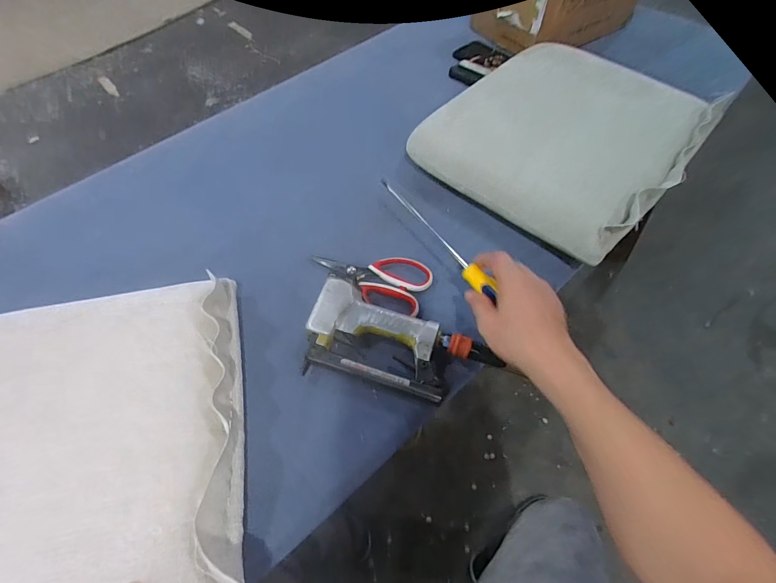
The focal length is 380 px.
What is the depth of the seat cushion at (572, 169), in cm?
65.8
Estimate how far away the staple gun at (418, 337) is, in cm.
48.5
